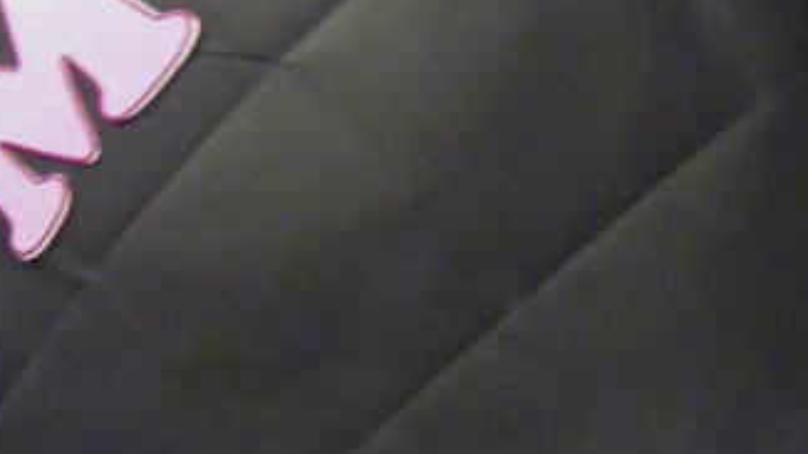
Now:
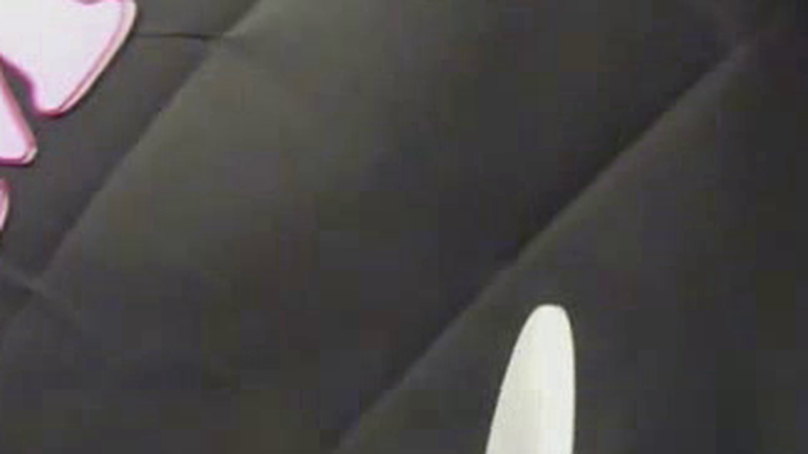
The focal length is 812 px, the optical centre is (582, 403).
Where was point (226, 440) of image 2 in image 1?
[256, 436]
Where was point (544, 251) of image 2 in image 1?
[568, 281]
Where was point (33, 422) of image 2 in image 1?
[77, 404]
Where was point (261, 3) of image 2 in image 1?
[317, 31]
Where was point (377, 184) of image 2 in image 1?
[415, 210]
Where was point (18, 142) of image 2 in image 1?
[84, 143]
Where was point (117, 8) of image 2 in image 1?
[183, 26]
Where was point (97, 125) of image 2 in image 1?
[158, 134]
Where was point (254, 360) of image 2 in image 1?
[287, 365]
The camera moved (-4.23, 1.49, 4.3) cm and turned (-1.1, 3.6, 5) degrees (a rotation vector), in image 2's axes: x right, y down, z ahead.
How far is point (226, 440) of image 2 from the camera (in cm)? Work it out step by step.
In image 1: (256, 436)
Lens distortion: too large to triangulate
Estimated depth ≈ 76.7 cm
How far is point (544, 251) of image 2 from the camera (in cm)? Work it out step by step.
In image 1: (568, 281)
Lens distortion: too large to triangulate
Estimated depth ≈ 73.2 cm
